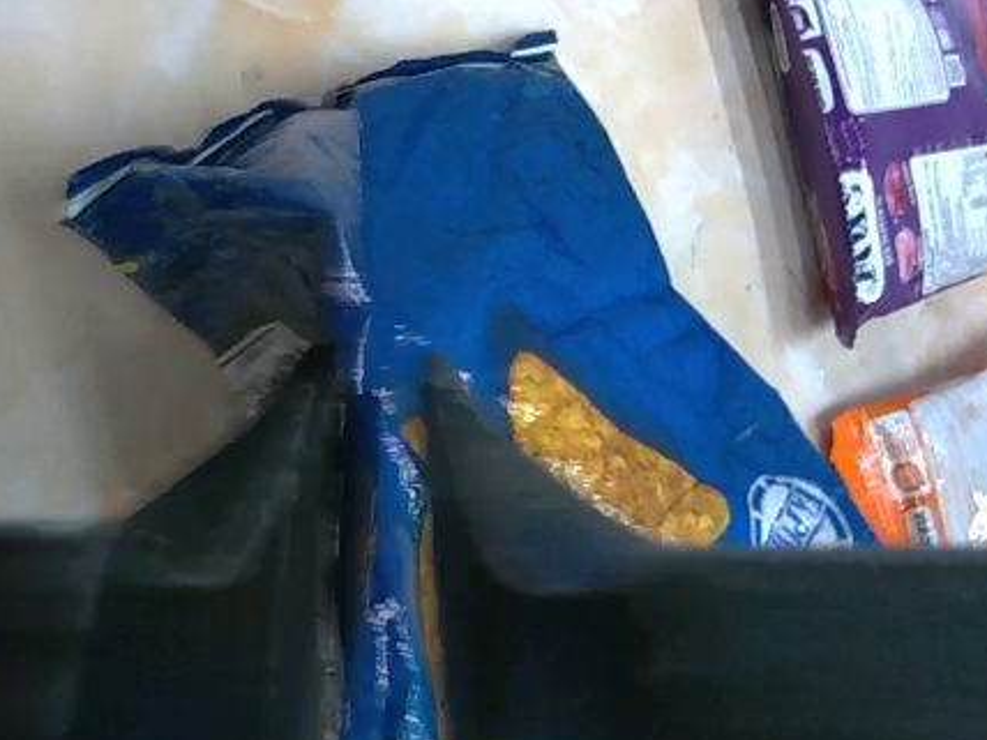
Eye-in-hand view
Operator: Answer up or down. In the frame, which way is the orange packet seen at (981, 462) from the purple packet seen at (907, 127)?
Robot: Down.
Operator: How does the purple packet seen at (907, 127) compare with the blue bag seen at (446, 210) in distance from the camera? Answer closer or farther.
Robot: Farther.
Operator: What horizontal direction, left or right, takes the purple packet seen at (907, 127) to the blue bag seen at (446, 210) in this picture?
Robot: Left.
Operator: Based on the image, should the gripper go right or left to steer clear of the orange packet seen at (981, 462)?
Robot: Left.
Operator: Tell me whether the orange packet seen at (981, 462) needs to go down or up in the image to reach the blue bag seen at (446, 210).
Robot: Up.
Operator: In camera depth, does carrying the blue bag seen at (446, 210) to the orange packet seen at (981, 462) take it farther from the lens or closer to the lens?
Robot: Farther.
